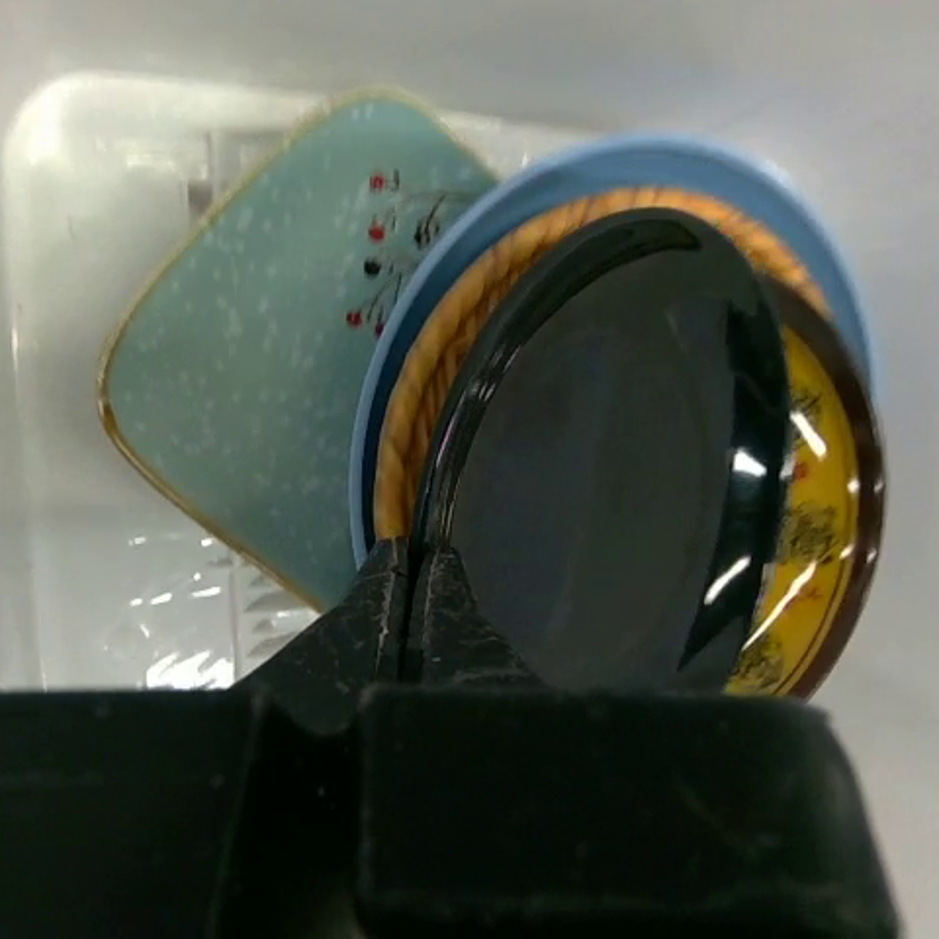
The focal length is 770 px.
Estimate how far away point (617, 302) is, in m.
0.187
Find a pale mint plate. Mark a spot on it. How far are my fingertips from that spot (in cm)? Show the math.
Where the fingertips would meet: pixel (421, 563), depth ~ 14.9 cm
Pale mint plate: pixel (235, 362), depth ~ 20.0 cm
Ahead = object depth - fingertip depth = 20.0 - 14.9 = 5.1 cm
Right of the fingertips ~ -5.0 cm
Down from the fingertips ~ -4.6 cm
Straight-line distance = sqrt(ahead**2 + right**2 + down**2) = sqrt(5.1**2 + (-5.0)**2 + (-4.6)**2) = 8.5 cm
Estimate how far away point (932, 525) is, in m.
0.290
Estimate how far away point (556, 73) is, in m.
0.230
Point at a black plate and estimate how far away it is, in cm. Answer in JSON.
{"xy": [605, 480], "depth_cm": 19.3}
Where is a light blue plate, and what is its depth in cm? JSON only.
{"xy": [691, 165], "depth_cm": 22.7}
